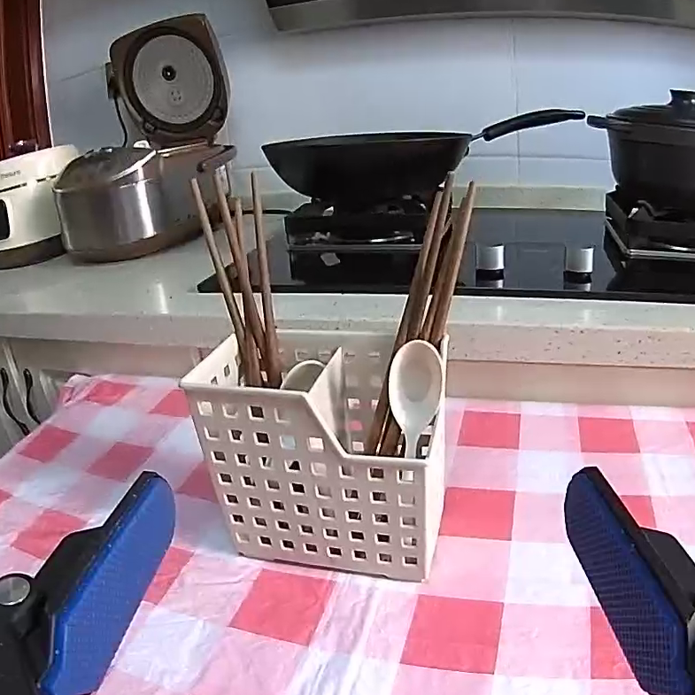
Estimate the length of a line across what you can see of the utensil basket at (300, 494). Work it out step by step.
Actual span ≈ 16.2 cm
Edges: (306, 564), (316, 331)
Span in the image = √((316 - 306)² + (564 - 331)²) = 233 px
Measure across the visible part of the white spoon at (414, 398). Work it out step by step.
Actual span ≈ 3.4 cm
Edges: (388, 398), (443, 398)
Span in the image = 443 - 388 = 55 px
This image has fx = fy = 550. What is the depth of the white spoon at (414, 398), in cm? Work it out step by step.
Depth = focal length × actual span / span in the image = 550 × 3.4 / 55 = 34.0 cm
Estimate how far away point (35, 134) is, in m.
1.18
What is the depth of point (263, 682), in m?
0.27
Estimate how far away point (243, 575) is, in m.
0.36
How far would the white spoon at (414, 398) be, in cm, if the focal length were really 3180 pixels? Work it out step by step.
Depth = focal length × actual span / span in the image = 3180 × 3.4 / 55 = 196.6 cm
